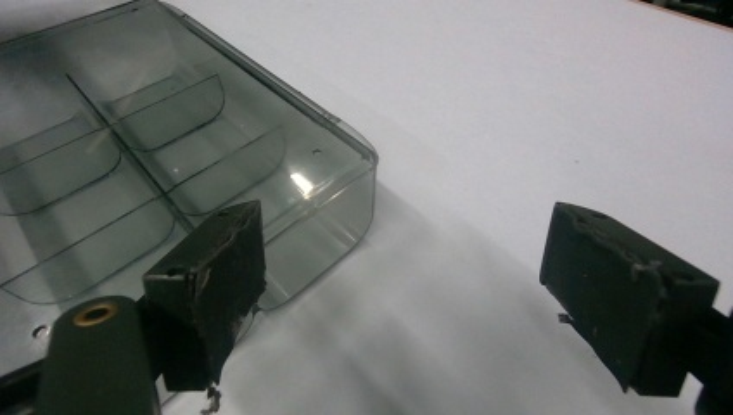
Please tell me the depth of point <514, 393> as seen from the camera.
About 131 mm
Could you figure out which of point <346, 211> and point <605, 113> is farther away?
Point <605, 113>
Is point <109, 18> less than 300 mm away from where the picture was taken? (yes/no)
Yes
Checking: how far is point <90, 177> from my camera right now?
About 191 mm
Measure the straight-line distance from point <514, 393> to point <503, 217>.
About 78 mm
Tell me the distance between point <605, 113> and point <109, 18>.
About 291 mm
